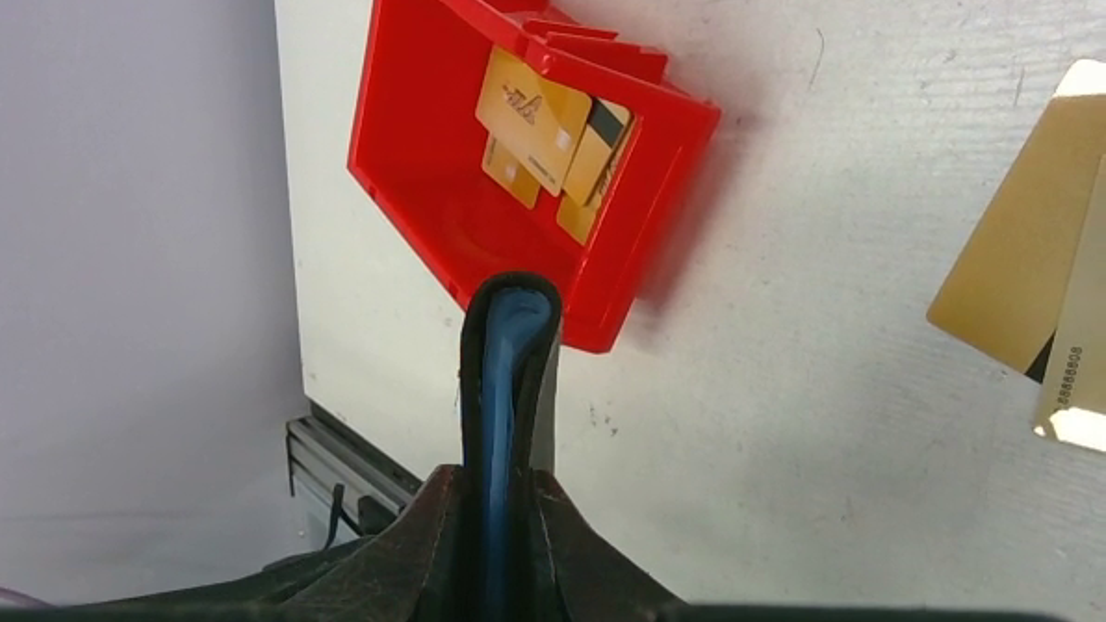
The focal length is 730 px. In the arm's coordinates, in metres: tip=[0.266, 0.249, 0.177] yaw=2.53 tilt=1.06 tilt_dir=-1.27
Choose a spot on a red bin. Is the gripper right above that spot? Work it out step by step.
Red bin: pixel (420, 149)
Going straight down, the gripper lands at: (923, 353)
Gap right in the image ≈ -0.265 m
Gap up in the image ≈ 0.067 m
Image right, in the arm's axes = (cos(yaw), sin(yaw)) = (cos(2.53), sin(2.53)) = (-0.819, 0.574)
Image up, in the arm's axes = (-sin(yaw), cos(yaw)) = (-0.574, -0.819)
Move = gap right × image right + gap up × image up = -0.265 × (-0.819, 0.574) + 0.067 × (-0.574, -0.819) = (0.179, -0.207) m
Target = tip + move = (0.266, 0.249) + (0.179, -0.207) = (0.445, 0.042) m
Length of the move = √(0.179² + (-0.207)²) = 0.274 m
Lined up (within 0.02 m)? 0.274 ≥ 0.02, so no
